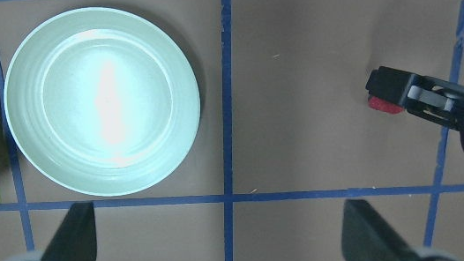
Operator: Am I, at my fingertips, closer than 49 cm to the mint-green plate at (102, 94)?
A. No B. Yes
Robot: B
